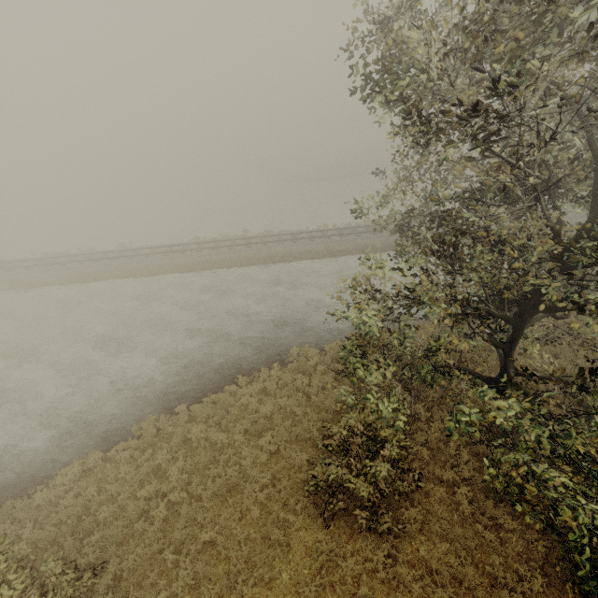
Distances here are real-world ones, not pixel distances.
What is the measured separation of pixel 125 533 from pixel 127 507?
802mm

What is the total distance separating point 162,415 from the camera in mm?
12461

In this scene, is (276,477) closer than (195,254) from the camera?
Yes

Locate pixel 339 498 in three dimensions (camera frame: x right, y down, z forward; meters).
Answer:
(1.07, 5.25, 7.88)

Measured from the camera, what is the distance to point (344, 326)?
1691cm

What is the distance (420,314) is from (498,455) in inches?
401

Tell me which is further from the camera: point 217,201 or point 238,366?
point 217,201

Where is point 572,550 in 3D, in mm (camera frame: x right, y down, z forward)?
(5238, 4826, 5730)

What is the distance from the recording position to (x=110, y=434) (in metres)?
11.9

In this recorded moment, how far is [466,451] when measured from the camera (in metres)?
9.78

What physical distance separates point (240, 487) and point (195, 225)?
3170 centimetres

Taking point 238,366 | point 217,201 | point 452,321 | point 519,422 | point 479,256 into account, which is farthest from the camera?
point 217,201

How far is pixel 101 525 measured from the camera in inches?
352

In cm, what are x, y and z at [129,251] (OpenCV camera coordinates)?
(-1534, -427, 2705)

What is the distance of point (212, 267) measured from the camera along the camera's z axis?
2450 cm

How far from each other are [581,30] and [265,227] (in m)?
30.5

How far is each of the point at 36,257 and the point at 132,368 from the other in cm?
2166

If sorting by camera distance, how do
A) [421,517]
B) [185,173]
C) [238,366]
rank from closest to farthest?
[421,517] < [238,366] < [185,173]

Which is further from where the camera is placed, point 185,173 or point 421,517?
point 185,173

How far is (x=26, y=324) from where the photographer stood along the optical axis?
64.2ft
